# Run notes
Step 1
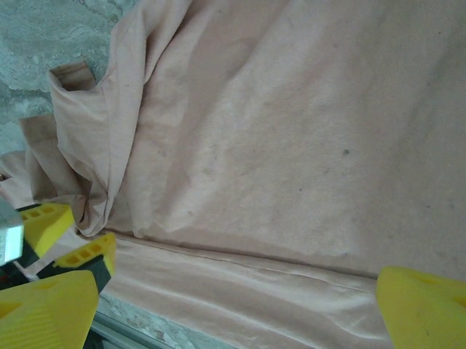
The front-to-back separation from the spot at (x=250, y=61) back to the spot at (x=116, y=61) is 4cm.
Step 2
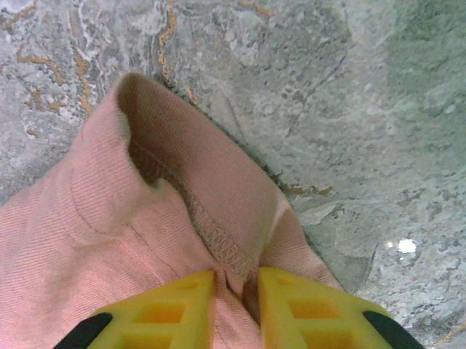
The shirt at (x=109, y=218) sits 7cm from the camera.
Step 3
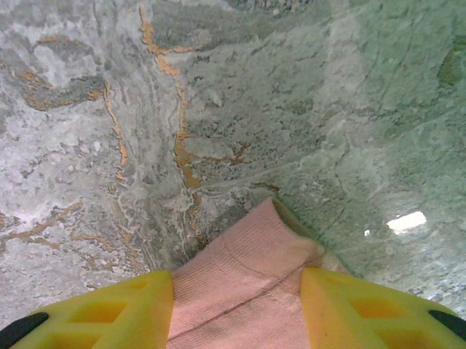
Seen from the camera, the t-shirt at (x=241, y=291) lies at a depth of 10cm.
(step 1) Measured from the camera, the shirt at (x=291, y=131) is 21cm away.
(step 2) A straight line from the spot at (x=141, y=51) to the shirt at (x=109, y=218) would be 4cm long.
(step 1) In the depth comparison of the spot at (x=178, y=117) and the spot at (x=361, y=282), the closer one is the spot at (x=361, y=282).
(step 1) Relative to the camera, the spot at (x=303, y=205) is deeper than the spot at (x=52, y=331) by 15cm.
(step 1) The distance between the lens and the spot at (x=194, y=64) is 23cm.
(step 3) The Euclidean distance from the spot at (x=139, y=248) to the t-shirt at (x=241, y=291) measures 4cm.
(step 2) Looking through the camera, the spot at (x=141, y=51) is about 8cm away.
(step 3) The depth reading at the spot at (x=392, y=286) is 9cm.
